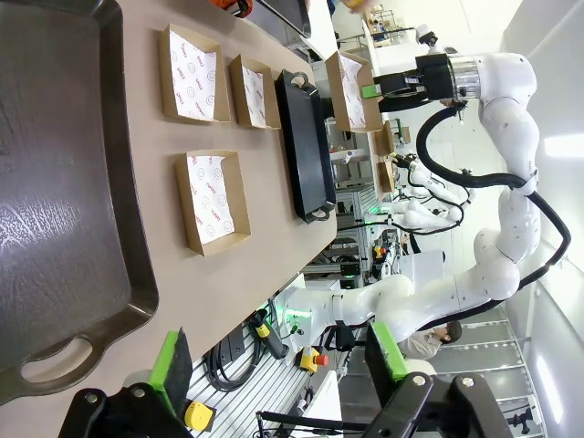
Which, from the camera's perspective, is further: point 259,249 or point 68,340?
point 259,249

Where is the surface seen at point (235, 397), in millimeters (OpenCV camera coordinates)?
(-126, 427, 742)

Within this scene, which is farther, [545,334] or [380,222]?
[545,334]

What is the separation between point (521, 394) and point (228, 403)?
3.76 metres

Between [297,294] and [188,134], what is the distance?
0.70m

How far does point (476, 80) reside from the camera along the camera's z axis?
494 mm

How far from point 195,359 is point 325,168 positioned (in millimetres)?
706

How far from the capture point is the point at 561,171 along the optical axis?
7.543 ft

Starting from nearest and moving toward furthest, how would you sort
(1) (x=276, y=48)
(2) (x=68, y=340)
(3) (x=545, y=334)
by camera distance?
(2) (x=68, y=340) → (1) (x=276, y=48) → (3) (x=545, y=334)

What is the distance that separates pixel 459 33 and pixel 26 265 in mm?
4573

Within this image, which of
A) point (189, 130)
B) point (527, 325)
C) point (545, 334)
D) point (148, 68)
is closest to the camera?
point (148, 68)

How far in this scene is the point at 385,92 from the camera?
564 millimetres

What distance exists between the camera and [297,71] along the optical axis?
92.7 centimetres

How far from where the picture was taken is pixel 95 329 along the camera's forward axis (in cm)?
29.4

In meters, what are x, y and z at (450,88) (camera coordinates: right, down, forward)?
(0.300, -0.252, 0.520)

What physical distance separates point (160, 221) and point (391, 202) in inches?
103.21

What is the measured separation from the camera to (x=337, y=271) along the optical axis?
8.738ft

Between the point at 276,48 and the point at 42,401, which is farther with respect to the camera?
the point at 276,48

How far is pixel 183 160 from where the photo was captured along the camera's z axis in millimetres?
441

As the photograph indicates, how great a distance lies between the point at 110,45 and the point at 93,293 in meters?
0.28

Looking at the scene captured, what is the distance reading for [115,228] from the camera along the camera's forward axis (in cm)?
33.6

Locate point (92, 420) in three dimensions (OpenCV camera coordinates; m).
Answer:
(-0.055, 0.055, 0.071)

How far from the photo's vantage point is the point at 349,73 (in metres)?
0.57
